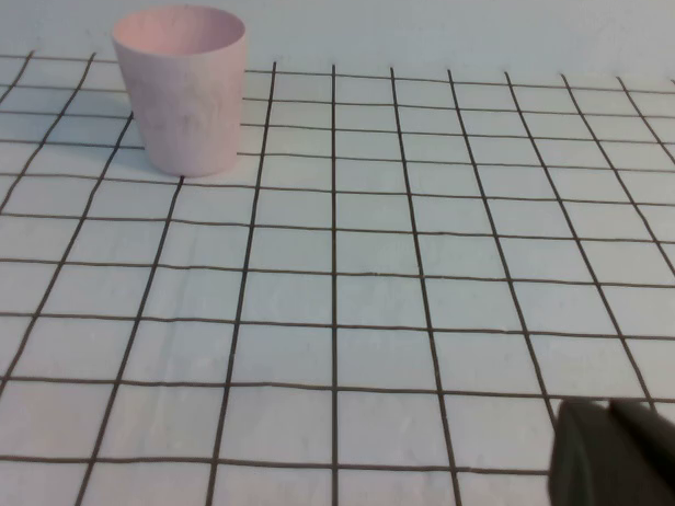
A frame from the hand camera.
Ranking the cup near (180,90) and the point at (96,84) by distance from the camera, which comes out farther? -> It's the point at (96,84).
Can you measure the cup near (180,90) to the point at (239,142)? -> 2.8in or so.
What depth does the camera see the point at (365,60) at? -> Close to 19.2in.
What distance separates the point at (393,433) from the camera? -> The camera is 10.4in from the point at (393,433).
What depth would a depth sensor at the camera report for the point at (500,245)? -> It's about 13.8in away.
I'd like the distance from the camera to the point at (239,142). -> Somewhere near 16.1in.
